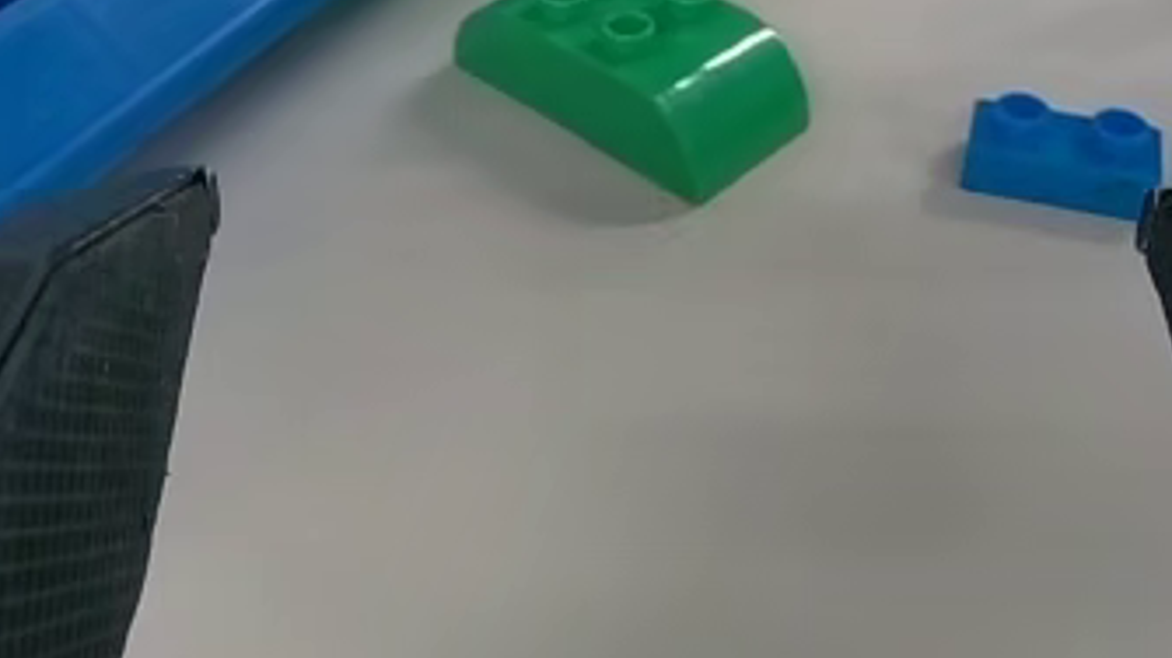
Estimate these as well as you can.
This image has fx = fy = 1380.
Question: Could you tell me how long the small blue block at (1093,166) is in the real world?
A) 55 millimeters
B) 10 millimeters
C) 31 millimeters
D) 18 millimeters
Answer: C

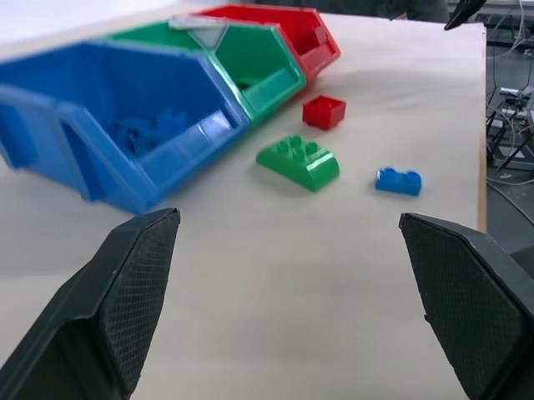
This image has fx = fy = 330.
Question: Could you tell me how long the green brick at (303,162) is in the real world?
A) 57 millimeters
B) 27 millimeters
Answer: A

